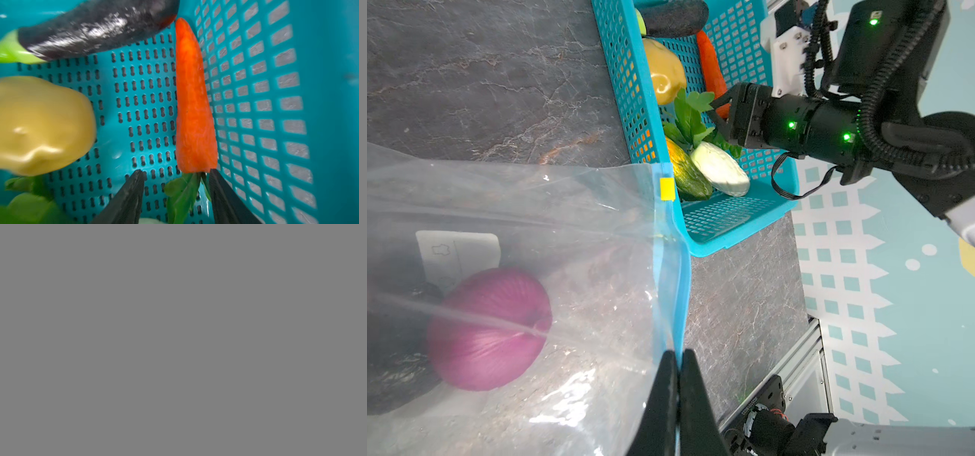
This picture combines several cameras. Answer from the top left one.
> what depth is the spot at (199, 42) at
Report lengths in millimetres.
130 mm
> Does the orange carrot located at (194, 108) or the spot at (131, 104) sit farther from the camera?
the spot at (131, 104)
> Identify whichever of the dark eggplant located at (93, 29) and the spot at (291, 179) lies farther from the camera.
the dark eggplant located at (93, 29)
> Is the distance from the camera to the spot at (65, 180) smaller than the distance from the camera to the spot at (42, 128)? Write 1 for yes and 0 for no.
0
> please estimate depth for the spot at (243, 65)
Report lengths in millimetres.
85 mm
> What's the depth to the spot at (272, 74) (millimetres)?
68 mm
